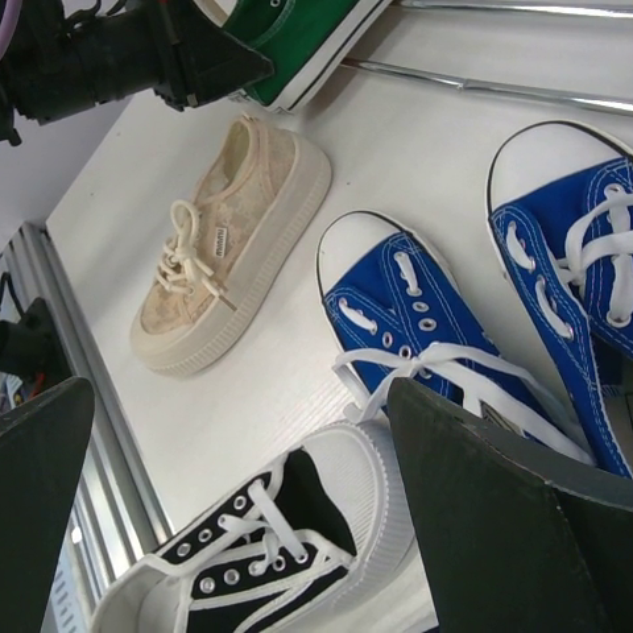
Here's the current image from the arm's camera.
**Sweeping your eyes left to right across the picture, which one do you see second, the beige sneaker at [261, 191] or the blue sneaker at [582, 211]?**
The blue sneaker

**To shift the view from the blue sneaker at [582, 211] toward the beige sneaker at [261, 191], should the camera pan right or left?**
Left

